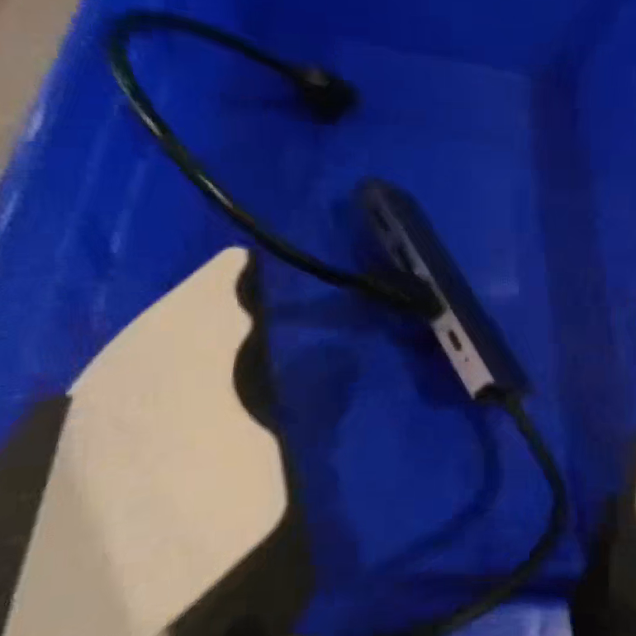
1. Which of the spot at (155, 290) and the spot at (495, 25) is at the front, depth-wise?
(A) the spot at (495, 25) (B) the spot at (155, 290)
B
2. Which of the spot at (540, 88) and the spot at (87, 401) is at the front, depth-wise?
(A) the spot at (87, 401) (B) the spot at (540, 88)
A
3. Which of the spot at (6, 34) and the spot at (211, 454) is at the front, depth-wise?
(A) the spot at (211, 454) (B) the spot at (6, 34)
A
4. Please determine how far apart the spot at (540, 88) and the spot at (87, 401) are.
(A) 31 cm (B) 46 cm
A
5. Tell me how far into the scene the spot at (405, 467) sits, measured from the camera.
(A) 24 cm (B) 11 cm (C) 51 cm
A
